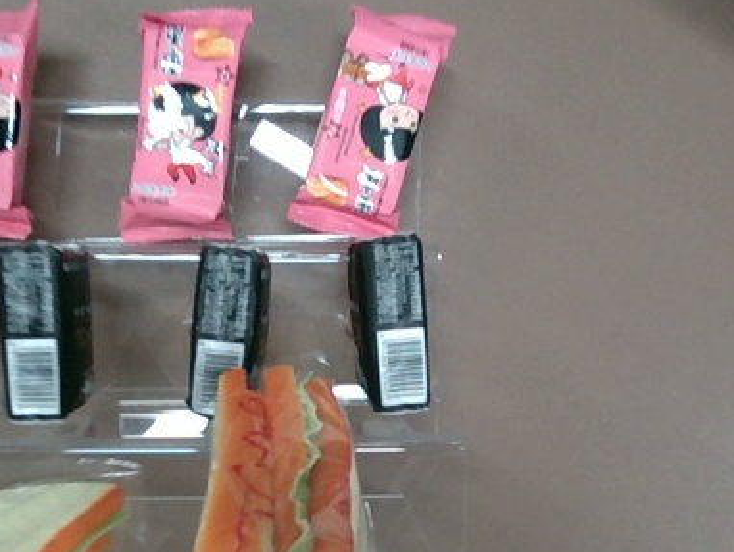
### How far does point (x=538, y=377) lie from the point of view of this shot? Roughly is fine.
18 inches

### Which lies at the greater depth: point (x=316, y=172) or point (x=273, y=337)?
point (x=273, y=337)

### What distance separates point (x=139, y=460) from the camera? Roughly is fine.
17 inches

